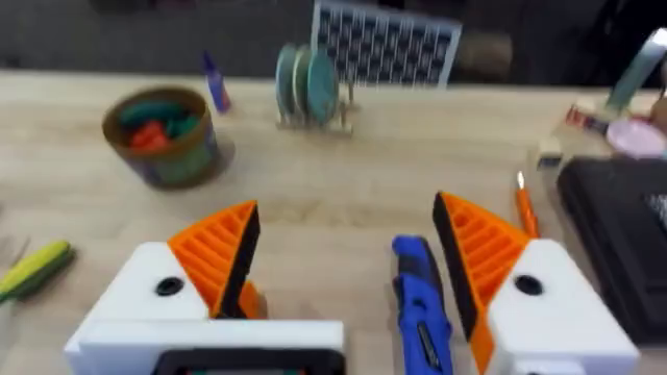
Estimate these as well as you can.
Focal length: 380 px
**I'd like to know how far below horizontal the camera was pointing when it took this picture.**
52 degrees

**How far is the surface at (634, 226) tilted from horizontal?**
2 degrees

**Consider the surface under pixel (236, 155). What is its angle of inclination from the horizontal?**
0 degrees

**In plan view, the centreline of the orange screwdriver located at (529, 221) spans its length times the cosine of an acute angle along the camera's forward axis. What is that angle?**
9 degrees

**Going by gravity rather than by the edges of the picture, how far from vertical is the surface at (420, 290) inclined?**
82 degrees

